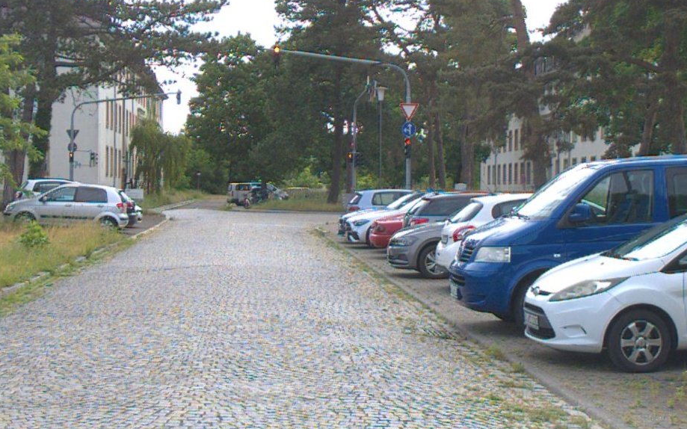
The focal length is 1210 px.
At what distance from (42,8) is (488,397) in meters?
46.8

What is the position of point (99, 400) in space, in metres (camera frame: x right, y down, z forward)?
(-1.79, 1.30, 8.76)

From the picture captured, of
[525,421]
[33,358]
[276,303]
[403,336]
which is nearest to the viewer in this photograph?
[525,421]

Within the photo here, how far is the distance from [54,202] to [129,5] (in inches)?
1011

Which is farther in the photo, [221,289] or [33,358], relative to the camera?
[221,289]

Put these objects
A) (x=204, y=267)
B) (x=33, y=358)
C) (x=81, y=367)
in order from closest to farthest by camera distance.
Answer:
(x=81, y=367) → (x=33, y=358) → (x=204, y=267)

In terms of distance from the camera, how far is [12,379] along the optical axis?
982cm

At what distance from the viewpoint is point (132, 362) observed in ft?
34.7

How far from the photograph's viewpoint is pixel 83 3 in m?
54.1

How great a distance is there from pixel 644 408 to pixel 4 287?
10983 millimetres

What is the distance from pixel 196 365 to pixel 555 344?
11.3 feet

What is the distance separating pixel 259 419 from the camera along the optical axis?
8.07 meters

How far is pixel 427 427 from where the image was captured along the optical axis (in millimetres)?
8098

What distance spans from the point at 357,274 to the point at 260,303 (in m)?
6.72

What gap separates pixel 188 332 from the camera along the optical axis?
42.2 feet

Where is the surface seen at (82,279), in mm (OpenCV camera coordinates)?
(-4442, 1054, 20322)

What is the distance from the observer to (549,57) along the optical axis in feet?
125

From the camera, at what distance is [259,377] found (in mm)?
10062

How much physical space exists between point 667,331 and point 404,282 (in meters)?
9.75

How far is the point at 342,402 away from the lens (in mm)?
9030

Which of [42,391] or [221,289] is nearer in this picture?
[42,391]

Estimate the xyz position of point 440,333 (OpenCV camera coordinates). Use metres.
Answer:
(1.12, 1.32, 14.19)

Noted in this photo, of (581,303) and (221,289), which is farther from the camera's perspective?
(221,289)
